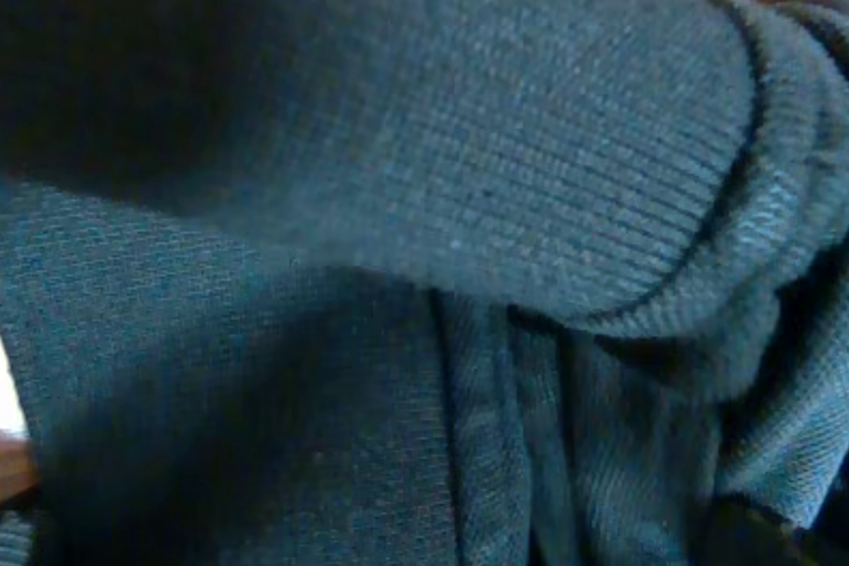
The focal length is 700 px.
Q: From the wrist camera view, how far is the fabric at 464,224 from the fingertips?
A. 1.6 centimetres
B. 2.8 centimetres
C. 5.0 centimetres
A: C
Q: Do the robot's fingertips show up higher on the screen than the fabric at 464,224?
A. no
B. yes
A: A
